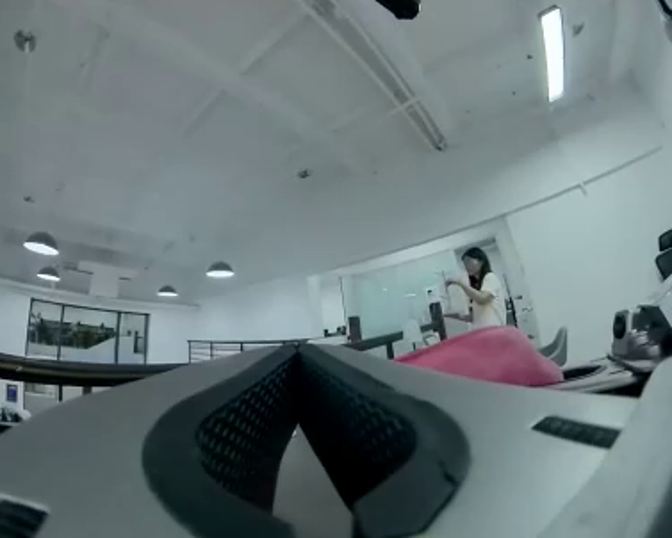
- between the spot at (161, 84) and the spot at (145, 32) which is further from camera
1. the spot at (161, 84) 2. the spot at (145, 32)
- 1
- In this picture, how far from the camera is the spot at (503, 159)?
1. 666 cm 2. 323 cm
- 2
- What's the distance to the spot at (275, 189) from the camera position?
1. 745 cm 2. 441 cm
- 2
